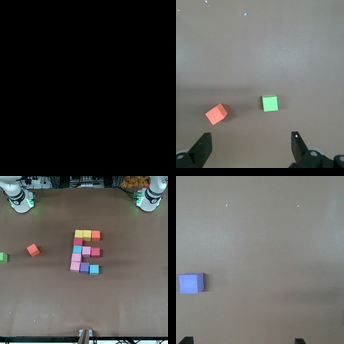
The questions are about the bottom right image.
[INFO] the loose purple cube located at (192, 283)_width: 7.8 cm
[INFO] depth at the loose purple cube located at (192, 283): 54.0 cm
